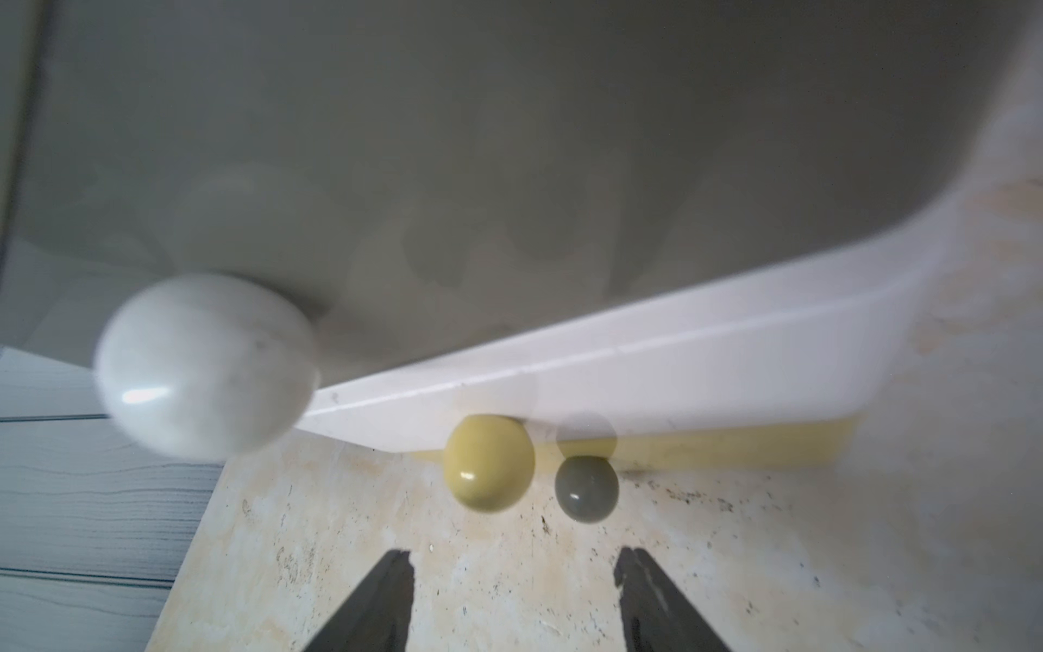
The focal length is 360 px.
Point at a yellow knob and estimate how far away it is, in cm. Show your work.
Position in the image: (490, 453)
Endpoints: (443, 463), (534, 463)
Size in pixels = 534 − 443 = 91 px
Actual size ≈ 2.8 cm
Depth = focal length × actual size / size in pixels = 360 × 2.8 / 91 = 11.1 cm
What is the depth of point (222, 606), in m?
0.373
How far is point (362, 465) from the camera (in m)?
0.319
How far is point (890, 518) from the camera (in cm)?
13.2
